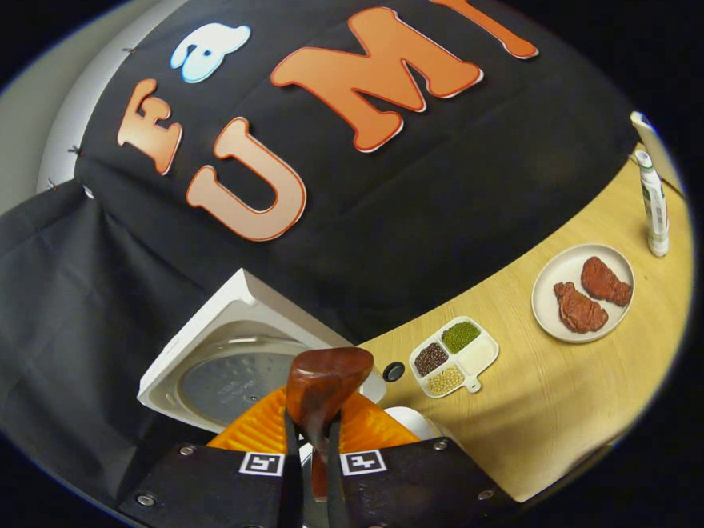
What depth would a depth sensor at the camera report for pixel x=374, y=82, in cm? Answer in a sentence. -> The camera is 38.6 cm from pixel x=374, y=82.
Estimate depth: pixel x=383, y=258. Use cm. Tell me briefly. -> Somewhere near 66.8 cm.
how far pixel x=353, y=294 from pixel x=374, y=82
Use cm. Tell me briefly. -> Close to 62.1 cm.
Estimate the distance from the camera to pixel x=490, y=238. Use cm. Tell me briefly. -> About 57.3 cm from the camera.
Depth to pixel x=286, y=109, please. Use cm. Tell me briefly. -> Depth: 44.2 cm.
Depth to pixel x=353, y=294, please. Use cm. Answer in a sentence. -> It's roughly 75.1 cm from the lens.
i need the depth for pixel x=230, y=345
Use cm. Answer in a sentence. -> It's 18.3 cm away.
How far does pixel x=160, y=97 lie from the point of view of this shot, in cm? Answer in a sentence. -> The camera is 40.8 cm from pixel x=160, y=97.
